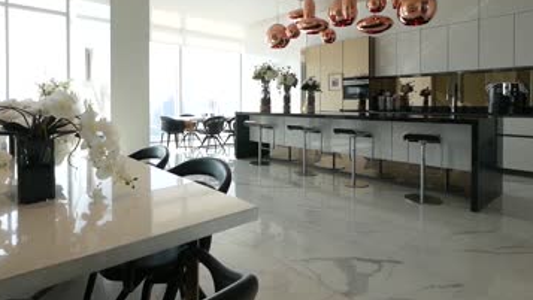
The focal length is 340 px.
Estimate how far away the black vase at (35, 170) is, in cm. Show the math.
Opposite edges: (34, 137), (36, 203)
Real span ≈ 19.4 cm
Span in pixels = √((36 − 34)² + (203 − 137)²) = 66 px
Distance = focal length × real span ÷ span in pixels = 340 × 19.4 ÷ 66 = 99.9 cm
